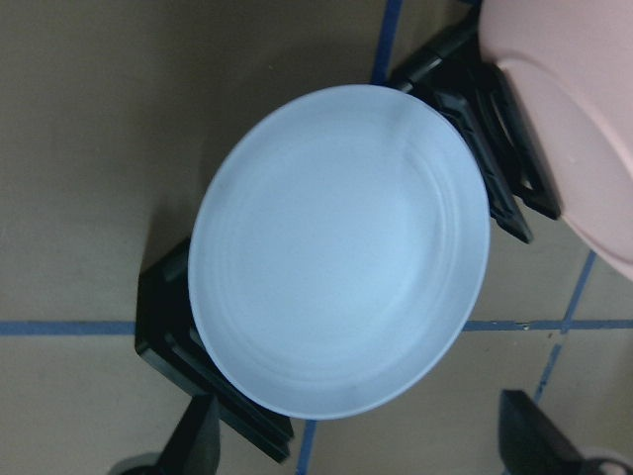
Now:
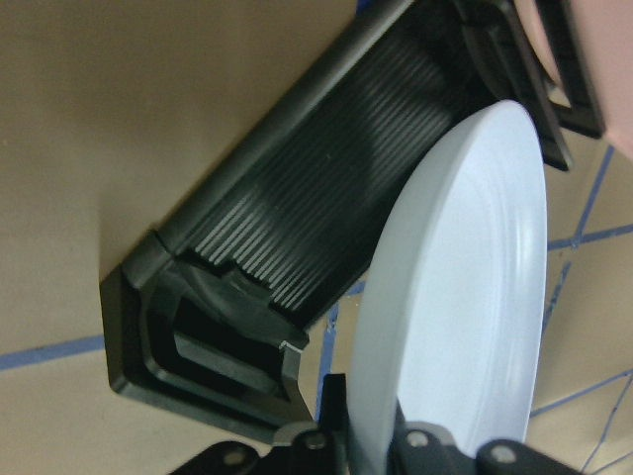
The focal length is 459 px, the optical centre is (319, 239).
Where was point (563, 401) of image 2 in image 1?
out of view
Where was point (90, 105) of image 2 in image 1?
[164, 136]
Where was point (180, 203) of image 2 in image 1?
hidden
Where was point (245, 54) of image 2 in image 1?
hidden
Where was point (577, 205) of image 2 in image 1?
[566, 289]
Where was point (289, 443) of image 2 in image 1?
on the gripper
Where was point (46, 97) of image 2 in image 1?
[135, 126]
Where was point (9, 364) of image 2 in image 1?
[54, 330]
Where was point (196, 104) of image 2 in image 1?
hidden
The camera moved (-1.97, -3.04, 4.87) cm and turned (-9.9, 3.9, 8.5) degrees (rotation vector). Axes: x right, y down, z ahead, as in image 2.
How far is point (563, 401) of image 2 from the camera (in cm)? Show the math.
Match in image 1: out of view, so can't triangulate
Depth by eye ≈ 55.8 cm
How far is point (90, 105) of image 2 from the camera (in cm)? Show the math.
Match in image 1: (164, 136)
Lens distortion: small
With the camera's turn undone = (164, 136) rotated by (9.9, -3.9, -8.5) degrees = (98, 74)
Disparity in y = 74 − 105 = -31 px
Pixels from centre = 74 − 239 = -165 px
Depth = (focal length × move down − pixels from centre × move ahead) / disparity = (459 × (-3.04) − (-165) × 4.87) / (-31) = (-1395.36 − (-803.55)) / (-31) = -591.81 / (-31) = 19.1 cm
